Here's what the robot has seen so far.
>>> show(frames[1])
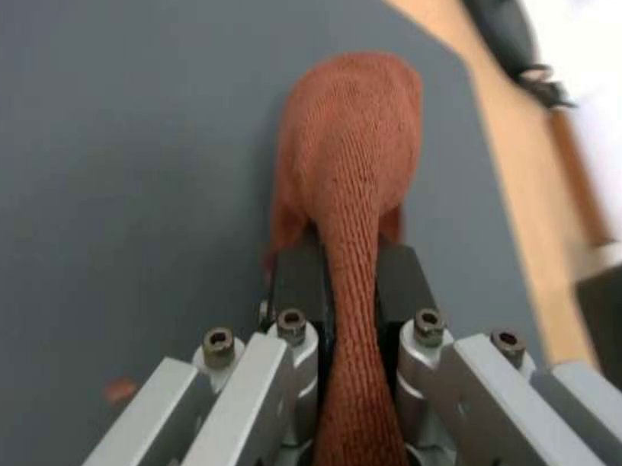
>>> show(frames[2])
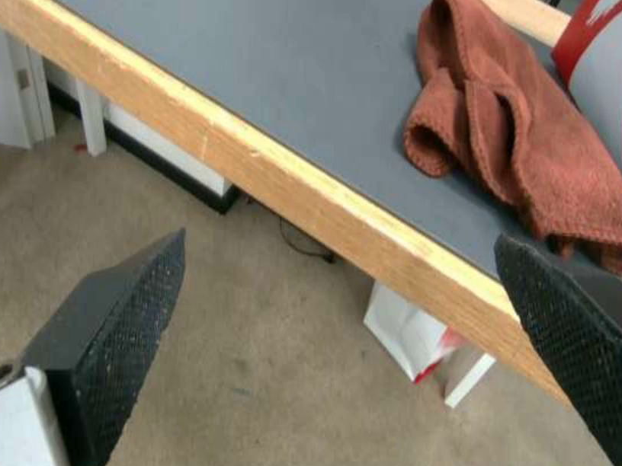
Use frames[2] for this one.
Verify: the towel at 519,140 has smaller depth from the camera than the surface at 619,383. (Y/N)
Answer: N
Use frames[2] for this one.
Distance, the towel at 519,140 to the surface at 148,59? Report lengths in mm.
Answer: 192 millimeters or so.
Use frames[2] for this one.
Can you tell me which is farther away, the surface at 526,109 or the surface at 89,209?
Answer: The surface at 89,209 is further away.
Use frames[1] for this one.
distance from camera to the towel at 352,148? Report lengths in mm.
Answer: Depth: 127 millimeters.
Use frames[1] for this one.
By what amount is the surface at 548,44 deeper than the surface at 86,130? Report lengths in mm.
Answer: Depth difference is 433 millimeters.
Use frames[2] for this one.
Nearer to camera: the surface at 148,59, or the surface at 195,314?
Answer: Looks like the surface at 148,59.
